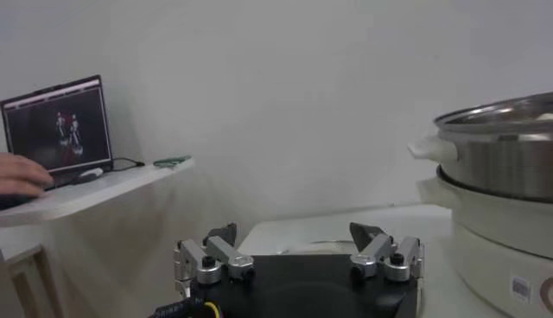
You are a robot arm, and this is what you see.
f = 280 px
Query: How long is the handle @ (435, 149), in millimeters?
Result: around 62 millimeters
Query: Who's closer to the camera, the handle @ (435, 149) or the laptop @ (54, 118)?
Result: The handle.
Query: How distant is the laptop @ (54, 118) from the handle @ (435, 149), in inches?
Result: Straight line: 36.4 inches.
